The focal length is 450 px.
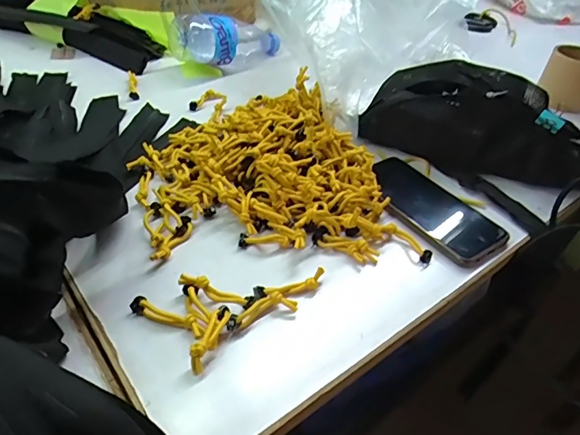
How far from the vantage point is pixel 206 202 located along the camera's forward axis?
17.12 inches

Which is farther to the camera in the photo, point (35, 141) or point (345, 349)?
point (35, 141)

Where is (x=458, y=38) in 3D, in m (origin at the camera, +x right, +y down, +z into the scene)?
(0.327, -0.347, 0.863)

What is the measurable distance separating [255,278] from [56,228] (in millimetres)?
161

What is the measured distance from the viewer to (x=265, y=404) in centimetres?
30.1

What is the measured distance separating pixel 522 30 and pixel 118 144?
3.540 ft

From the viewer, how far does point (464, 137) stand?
51.1cm

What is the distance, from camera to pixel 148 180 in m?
0.466

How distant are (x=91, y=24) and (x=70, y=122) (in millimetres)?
226

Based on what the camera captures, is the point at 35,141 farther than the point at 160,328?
Yes

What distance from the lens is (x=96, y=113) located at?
56.2 centimetres

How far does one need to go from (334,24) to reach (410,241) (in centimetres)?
27.9

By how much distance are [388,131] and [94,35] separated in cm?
46.0

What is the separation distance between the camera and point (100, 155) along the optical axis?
487 mm

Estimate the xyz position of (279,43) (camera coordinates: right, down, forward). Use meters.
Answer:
(-0.018, -0.292, 0.748)

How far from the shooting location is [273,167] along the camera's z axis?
1.444ft

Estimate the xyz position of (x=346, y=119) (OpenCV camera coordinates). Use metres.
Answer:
(0.071, -0.123, 0.557)

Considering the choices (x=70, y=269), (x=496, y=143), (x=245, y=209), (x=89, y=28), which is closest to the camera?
(x=70, y=269)

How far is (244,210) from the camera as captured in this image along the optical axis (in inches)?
16.38

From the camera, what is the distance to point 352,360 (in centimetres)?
33.4

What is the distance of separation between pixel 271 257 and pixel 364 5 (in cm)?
39.2

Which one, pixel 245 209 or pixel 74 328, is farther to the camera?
pixel 245 209

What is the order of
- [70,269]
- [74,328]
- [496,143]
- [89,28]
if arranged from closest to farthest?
[74,328], [70,269], [496,143], [89,28]
